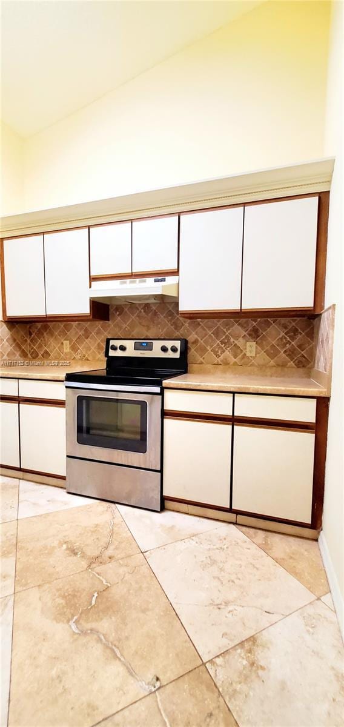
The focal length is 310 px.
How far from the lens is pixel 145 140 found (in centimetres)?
254

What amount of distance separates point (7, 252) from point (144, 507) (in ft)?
8.07

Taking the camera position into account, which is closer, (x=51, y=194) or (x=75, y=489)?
(x=75, y=489)

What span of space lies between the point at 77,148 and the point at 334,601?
3.66 meters

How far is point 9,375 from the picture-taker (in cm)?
245

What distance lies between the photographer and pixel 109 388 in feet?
6.81

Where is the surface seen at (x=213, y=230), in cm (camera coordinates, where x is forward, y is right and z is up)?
(209, 28, 90)

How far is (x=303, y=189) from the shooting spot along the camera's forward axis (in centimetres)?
185

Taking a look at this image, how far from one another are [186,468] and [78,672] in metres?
1.09

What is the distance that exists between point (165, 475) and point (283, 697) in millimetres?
1172

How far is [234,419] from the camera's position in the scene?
184cm

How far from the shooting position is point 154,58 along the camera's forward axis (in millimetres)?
2385

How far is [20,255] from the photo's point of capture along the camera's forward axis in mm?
2734

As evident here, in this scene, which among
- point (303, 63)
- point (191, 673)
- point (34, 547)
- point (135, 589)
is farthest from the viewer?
point (303, 63)

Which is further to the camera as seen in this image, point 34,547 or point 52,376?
point 52,376

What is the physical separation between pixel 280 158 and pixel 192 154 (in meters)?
0.68

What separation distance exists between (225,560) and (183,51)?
3.48m

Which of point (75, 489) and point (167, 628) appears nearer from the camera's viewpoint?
point (167, 628)

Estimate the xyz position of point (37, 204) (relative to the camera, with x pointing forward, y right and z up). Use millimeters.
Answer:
(3047, -1330, 1569)

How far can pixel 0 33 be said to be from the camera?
84.5 inches

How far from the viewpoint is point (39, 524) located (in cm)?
188

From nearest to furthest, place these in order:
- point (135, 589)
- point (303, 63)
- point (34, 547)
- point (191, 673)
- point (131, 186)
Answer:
point (191, 673) < point (135, 589) < point (34, 547) < point (303, 63) < point (131, 186)

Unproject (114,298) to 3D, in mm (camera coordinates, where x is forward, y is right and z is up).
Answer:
(2574, -482, 543)
